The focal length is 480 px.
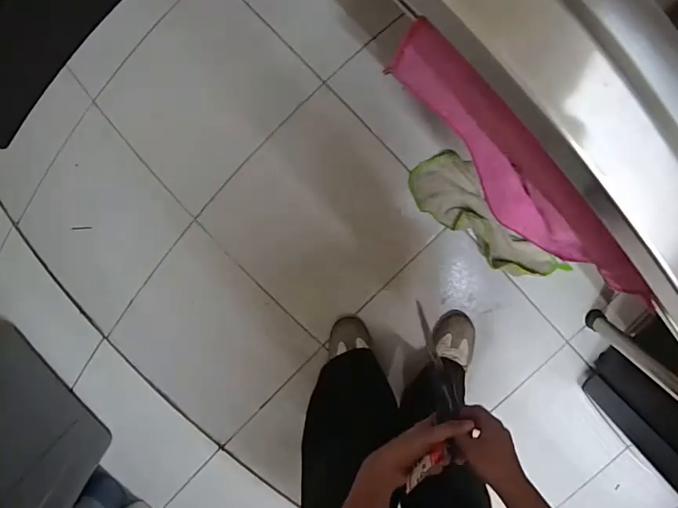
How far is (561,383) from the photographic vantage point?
102.1cm

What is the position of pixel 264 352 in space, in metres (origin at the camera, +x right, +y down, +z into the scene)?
(-0.172, 0.216, 1.053)

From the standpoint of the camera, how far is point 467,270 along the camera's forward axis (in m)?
1.028

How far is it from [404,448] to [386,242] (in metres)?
0.533

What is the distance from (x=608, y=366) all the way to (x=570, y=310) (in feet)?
0.534

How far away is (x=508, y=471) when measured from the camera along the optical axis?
46.8cm

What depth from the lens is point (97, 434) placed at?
1.072 metres

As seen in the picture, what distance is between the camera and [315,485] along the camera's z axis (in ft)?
2.790

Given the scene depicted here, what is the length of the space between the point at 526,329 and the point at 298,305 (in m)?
0.506

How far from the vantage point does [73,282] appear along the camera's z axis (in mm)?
1056

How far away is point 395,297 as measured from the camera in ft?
3.410

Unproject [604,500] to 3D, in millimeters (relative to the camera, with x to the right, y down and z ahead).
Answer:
(724, 717, 1085)

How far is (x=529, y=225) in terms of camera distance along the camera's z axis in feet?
1.644

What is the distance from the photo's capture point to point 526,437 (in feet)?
3.488

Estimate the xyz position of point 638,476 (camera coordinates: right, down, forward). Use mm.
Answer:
(814, 640, 1053)
